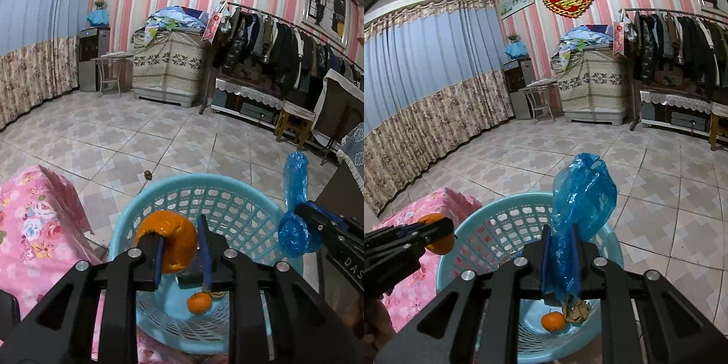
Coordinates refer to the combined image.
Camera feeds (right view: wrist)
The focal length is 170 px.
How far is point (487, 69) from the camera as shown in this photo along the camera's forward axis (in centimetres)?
224.3

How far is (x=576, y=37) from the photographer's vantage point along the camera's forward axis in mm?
1330

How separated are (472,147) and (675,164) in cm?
234.0

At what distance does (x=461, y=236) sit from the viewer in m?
0.245

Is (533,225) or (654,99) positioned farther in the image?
(654,99)

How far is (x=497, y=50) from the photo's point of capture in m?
2.207

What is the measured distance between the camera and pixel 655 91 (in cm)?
130.2

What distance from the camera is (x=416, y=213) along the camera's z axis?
35.8 cm

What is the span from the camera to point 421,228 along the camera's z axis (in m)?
0.123

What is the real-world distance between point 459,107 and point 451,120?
232 mm

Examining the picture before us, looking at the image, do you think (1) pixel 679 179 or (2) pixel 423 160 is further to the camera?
(2) pixel 423 160

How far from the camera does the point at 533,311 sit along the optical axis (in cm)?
31.5

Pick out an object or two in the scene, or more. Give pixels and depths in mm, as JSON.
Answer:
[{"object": "crumpled blue plastic bag", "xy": [583, 193], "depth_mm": 125}, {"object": "crumpled brownish scrap", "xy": [577, 311], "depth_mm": 272}, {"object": "small tangerine", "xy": [553, 321], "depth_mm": 258}]

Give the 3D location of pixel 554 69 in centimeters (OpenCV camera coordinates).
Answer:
(7.3, -133.0, 173.1)

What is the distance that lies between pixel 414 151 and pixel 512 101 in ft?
5.738

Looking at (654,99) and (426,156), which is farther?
(426,156)

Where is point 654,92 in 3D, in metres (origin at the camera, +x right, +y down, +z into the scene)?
(1.053, -0.904, 1.294)

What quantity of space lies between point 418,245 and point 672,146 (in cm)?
163.5
